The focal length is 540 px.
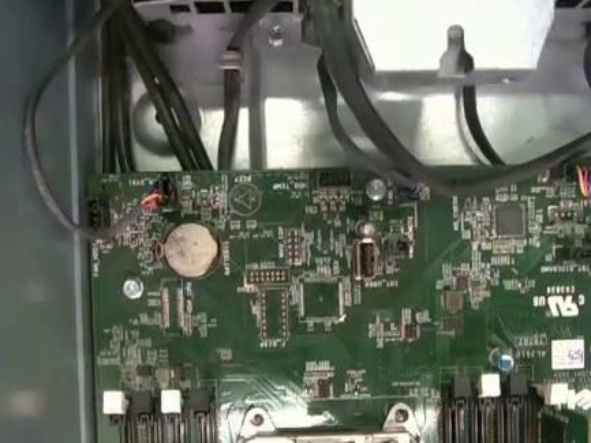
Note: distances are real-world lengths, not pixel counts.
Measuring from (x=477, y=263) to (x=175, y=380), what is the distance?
0.410 ft

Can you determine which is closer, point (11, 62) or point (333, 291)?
point (11, 62)

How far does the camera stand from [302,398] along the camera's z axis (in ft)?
0.672

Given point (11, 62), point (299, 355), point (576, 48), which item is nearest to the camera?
point (11, 62)

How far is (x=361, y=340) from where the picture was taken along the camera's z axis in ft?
0.677

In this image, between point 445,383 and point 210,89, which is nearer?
point 445,383

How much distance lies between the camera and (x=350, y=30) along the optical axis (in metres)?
0.137

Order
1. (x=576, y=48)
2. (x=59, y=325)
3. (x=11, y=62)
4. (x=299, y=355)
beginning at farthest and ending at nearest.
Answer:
(x=576, y=48), (x=299, y=355), (x=59, y=325), (x=11, y=62)

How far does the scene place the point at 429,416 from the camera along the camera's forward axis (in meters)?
0.204

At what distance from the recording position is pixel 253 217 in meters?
0.210

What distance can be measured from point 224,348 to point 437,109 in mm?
129

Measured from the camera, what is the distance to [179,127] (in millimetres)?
222

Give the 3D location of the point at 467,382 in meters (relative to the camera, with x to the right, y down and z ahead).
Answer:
(0.063, 0.059, 0.194)

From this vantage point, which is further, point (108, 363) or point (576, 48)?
point (576, 48)

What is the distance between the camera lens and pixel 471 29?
0.427 feet

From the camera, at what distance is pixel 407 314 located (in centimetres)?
20.7

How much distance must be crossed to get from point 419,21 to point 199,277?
0.122 meters

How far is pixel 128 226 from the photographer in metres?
0.211

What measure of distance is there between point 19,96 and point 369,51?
10.7cm

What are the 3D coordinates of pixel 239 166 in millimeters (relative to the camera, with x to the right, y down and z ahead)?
(-23, -22, 226)

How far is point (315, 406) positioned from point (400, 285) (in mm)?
57

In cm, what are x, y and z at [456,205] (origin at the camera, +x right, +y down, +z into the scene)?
(6.2, -0.6, 21.0)
